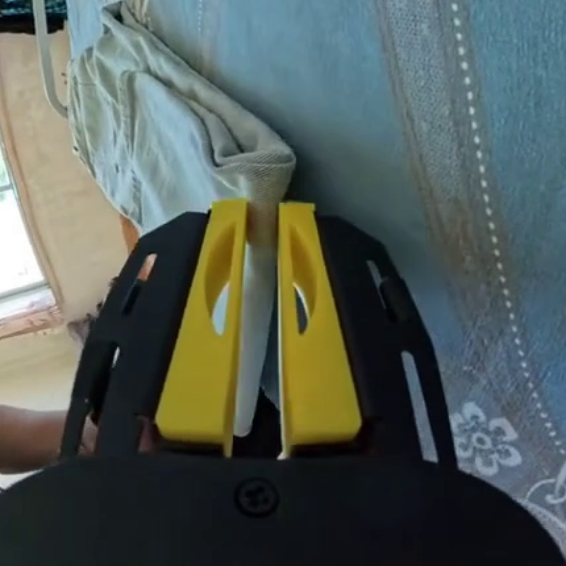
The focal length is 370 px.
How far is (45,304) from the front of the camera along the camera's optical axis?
4.174 metres

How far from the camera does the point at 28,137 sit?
300.2cm

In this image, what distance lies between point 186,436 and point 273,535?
0.080ft

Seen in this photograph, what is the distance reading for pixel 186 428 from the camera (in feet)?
0.212

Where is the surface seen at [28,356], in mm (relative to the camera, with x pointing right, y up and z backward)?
(-3418, -1130, -4300)

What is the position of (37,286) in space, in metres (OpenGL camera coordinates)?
(-3.231, -0.152, -4.249)

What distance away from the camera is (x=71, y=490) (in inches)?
1.85

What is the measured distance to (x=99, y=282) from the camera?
4527 mm

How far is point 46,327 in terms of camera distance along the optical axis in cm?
424.6

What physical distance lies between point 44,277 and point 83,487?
4.914 m

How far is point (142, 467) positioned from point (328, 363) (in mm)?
41

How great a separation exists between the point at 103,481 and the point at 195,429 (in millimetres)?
19

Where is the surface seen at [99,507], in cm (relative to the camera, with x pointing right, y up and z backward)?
(-2.6, -3.5, -4.6)

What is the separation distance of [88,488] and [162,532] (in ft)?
0.043

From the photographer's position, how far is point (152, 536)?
0.148 ft

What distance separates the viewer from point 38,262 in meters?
3.851

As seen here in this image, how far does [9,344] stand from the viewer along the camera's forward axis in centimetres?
406.8

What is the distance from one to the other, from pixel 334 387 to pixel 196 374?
0.090 ft
